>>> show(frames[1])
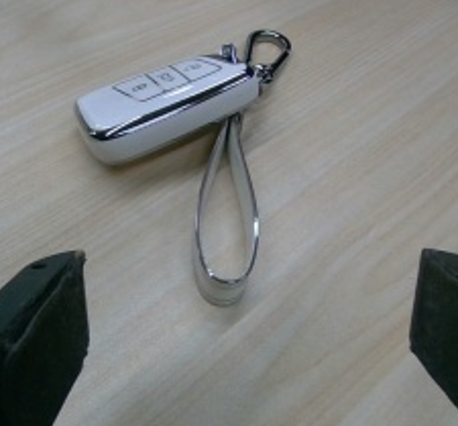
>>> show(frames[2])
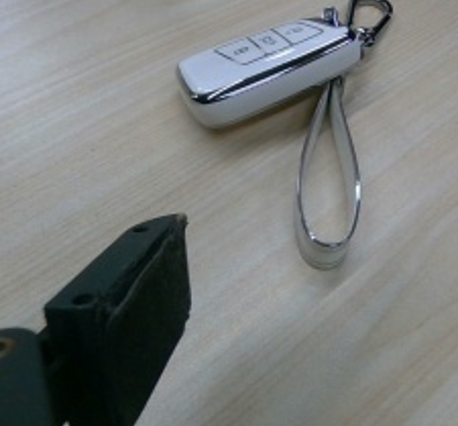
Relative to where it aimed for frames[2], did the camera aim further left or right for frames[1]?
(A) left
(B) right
B
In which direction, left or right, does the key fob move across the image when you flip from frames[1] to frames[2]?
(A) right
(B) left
A
